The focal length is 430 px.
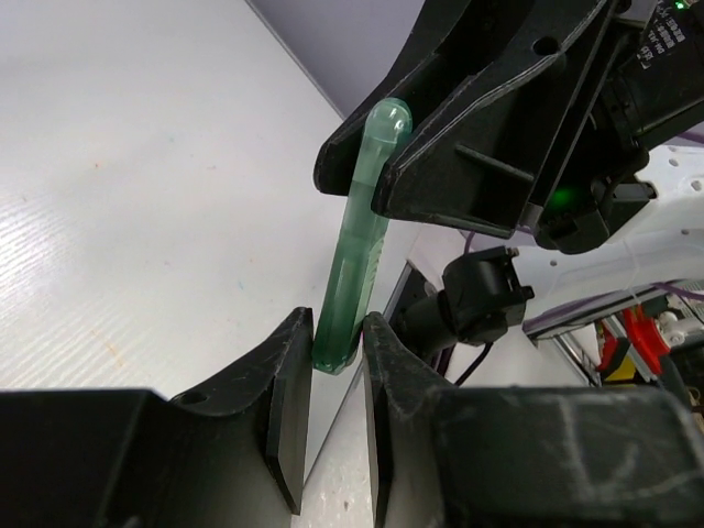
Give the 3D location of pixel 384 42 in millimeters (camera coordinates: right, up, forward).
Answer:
(43, 335, 628)

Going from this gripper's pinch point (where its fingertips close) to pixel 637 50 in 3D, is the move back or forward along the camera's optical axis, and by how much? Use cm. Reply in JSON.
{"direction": "forward", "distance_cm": 4.4}

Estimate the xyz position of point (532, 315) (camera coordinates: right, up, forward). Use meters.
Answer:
(0.176, -0.045, 0.426)

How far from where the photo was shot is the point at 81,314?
0.275 meters

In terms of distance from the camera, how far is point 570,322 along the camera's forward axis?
2.358 ft

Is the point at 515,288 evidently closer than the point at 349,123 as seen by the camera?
No

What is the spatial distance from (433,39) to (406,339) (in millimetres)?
386

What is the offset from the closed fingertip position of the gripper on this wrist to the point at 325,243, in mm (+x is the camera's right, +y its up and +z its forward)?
(-28, 46, 338)

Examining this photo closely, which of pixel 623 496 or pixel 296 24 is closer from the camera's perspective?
pixel 623 496

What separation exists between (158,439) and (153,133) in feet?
1.336

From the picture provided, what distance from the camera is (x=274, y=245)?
1.406 ft

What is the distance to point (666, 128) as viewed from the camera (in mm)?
217

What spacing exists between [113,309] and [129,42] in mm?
276

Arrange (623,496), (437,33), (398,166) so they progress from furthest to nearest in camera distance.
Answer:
(437,33) → (398,166) → (623,496)

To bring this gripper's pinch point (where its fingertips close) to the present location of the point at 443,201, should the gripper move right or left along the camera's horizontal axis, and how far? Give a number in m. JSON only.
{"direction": "right", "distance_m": 0.033}

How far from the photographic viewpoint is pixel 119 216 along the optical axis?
12.72 inches

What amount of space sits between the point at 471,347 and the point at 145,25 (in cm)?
55.7

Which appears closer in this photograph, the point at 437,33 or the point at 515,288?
the point at 437,33

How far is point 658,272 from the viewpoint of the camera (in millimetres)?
394

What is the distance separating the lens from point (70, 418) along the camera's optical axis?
3.4 cm

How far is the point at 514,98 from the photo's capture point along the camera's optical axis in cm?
14.2

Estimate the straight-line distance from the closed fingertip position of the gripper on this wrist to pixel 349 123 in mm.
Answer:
65

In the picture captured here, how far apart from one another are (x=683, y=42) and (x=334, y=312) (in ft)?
0.659

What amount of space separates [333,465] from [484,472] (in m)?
0.355

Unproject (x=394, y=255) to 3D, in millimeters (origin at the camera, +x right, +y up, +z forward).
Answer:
(53, 20, 582)

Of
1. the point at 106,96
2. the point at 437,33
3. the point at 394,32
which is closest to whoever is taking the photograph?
the point at 437,33

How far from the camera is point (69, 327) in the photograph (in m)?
0.267
